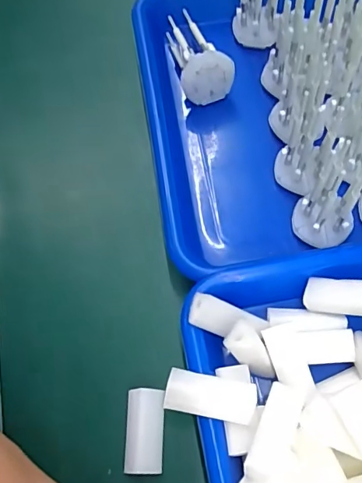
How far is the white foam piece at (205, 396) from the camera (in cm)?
23.5
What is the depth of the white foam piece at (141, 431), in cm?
25.7
